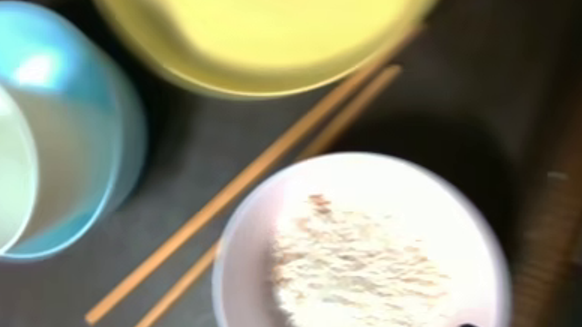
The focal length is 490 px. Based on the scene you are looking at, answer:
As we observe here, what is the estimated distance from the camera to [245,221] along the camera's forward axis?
21.4 centimetres

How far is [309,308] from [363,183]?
0.07m

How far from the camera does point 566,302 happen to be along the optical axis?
0.731ft

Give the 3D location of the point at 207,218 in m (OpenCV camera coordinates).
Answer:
(-0.044, 0.030, 0.261)

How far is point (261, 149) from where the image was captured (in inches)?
9.95

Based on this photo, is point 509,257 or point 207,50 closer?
point 509,257

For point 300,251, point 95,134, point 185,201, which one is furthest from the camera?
point 185,201

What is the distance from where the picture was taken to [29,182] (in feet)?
0.66

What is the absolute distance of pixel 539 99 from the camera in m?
0.22

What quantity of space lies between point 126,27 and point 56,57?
0.123 feet

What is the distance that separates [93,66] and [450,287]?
192mm

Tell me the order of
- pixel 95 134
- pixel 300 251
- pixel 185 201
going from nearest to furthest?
pixel 95 134 < pixel 300 251 < pixel 185 201

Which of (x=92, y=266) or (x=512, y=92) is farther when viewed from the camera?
(x=92, y=266)

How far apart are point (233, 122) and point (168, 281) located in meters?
0.10

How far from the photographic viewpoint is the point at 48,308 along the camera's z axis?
287 mm

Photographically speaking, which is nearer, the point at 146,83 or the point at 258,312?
the point at 258,312

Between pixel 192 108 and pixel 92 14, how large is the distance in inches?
3.01

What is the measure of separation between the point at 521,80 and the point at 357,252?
4.34 inches

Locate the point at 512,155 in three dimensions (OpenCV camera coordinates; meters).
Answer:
(0.104, -0.004, 0.226)

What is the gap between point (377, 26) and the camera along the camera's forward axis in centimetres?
23.0

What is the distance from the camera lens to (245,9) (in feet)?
0.81

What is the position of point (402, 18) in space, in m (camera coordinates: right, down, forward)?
(0.050, -0.065, 0.220)

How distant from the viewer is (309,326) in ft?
0.78
